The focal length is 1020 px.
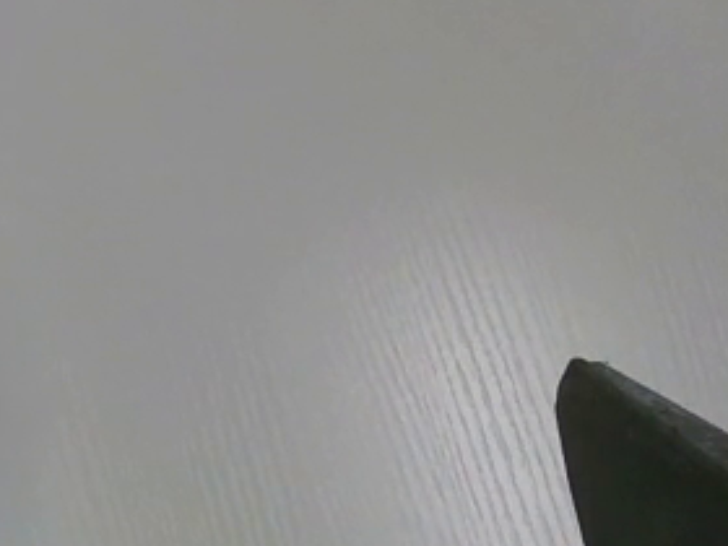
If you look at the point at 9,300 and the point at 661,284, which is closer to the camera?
the point at 9,300

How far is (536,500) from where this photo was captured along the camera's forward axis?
0.386m

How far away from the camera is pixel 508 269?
389mm

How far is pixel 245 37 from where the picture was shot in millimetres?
369

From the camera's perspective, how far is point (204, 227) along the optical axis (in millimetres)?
361

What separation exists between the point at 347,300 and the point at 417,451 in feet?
0.200

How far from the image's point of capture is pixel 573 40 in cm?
40.2

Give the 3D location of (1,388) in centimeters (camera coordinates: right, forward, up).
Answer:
(-12.5, 34.0, -4.0)

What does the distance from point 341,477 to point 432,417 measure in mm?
40

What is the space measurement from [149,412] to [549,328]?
0.502 ft

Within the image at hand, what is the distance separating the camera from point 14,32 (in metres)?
0.349

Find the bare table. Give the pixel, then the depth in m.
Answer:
(266,27), 0.372 m

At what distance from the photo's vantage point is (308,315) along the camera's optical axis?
36.9 cm

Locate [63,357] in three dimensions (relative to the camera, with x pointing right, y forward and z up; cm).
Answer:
(-10.5, 34.6, -2.9)

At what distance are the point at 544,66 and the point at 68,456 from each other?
230 mm

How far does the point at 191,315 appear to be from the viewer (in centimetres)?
35.8
